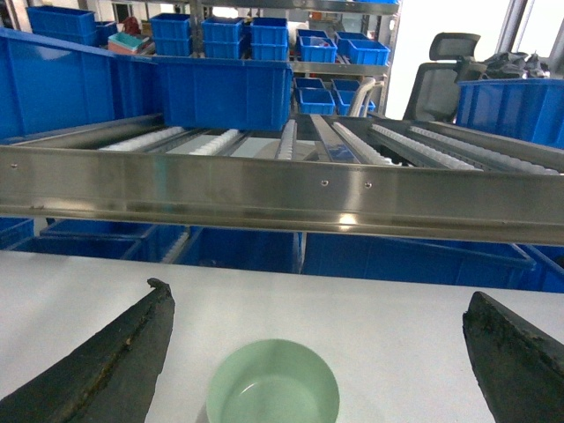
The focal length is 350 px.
Q1. Find the real distance, not the image one, between pixel column 489, row 117 and pixel column 398, row 357.
[A] 967 millimetres
[B] 1656 millimetres
A1. [A]

Q2. Find the real distance, not the image one, between pixel column 290, row 337 and pixel column 270, row 357.
[A] 129 millimetres
[B] 68 millimetres
[C] 36 millimetres
A2. [B]

Q3. Find the real distance, not the image one, between pixel column 195, row 69 and pixel column 441, row 64.
[A] 1492 millimetres
[B] 6018 millimetres
[C] 2997 millimetres
A3. [A]

